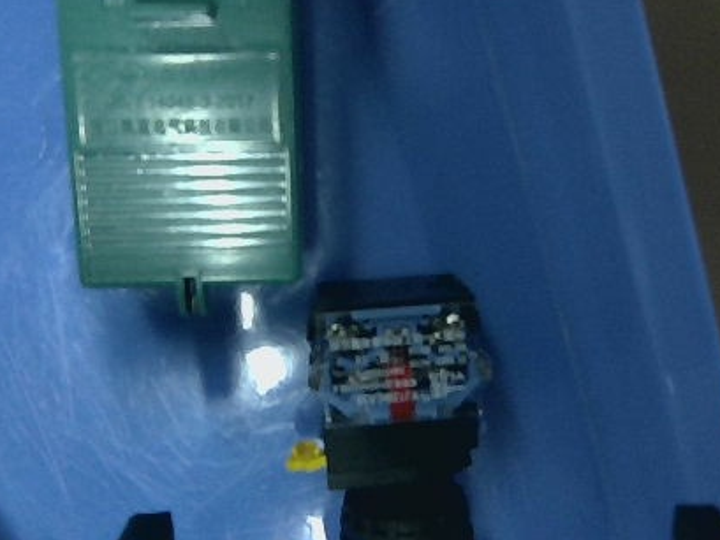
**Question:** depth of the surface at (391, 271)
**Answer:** 19.0 centimetres

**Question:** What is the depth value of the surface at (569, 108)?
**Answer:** 16.6 centimetres

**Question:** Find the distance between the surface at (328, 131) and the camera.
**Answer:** 18.2 centimetres

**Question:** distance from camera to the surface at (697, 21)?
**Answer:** 18.5 centimetres

